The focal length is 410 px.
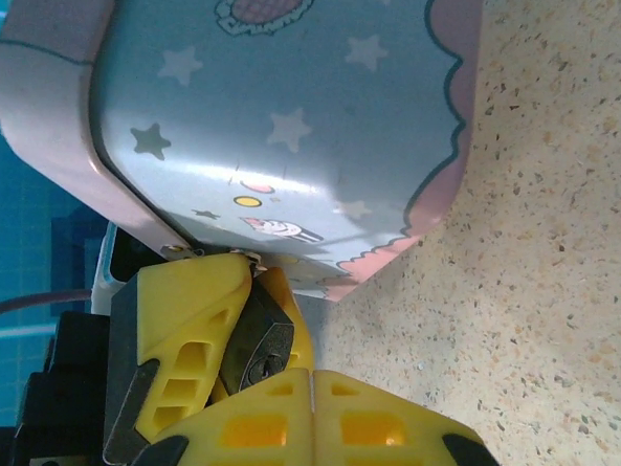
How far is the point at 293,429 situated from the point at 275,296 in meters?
0.06

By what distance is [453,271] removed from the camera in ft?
0.60

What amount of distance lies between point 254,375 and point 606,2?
0.487ft

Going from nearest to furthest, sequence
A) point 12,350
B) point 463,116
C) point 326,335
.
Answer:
point 463,116, point 326,335, point 12,350

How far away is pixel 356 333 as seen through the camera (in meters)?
0.27

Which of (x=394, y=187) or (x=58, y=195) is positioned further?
(x=58, y=195)

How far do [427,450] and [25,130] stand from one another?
0.08 meters

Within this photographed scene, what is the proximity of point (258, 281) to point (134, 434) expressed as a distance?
0.191ft

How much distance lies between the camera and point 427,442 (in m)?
0.06

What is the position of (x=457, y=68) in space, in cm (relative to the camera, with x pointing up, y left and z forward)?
(2.4, -2.2, 6.1)

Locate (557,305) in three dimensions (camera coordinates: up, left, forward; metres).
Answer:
(-0.024, -0.082, 0.136)

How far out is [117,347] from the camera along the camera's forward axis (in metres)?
0.13

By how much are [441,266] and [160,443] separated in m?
0.16

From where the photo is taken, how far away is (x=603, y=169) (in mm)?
121

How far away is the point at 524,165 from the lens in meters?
0.15

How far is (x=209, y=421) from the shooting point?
0.07 meters

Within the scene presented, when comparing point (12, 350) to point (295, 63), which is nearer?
point (295, 63)

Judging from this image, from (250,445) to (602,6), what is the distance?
150 millimetres

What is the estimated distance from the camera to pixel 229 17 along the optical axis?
63mm

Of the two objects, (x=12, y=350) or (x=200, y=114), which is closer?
(x=200, y=114)

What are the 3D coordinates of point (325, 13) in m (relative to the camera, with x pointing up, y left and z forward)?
(0.033, -0.002, 0.062)

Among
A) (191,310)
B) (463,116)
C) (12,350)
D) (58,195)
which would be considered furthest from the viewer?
(58,195)

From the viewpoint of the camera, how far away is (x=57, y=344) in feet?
0.50
